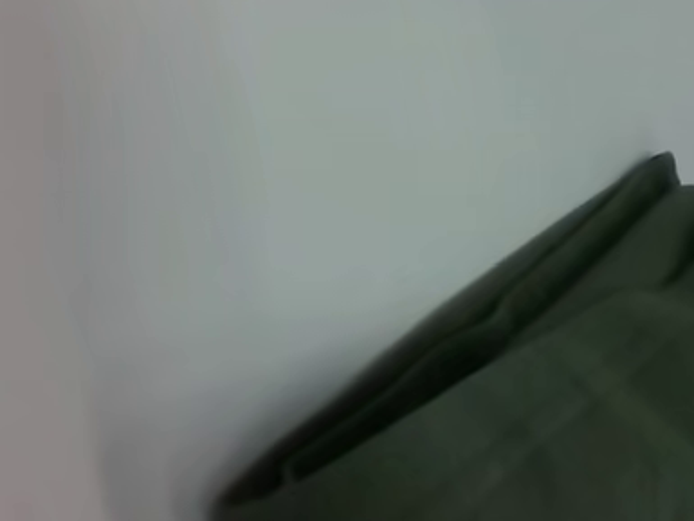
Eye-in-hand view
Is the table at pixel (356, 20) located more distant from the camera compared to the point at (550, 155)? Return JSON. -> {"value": false}
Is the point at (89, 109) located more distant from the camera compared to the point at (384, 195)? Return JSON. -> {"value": false}
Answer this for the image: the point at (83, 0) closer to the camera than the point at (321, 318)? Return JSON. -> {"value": true}
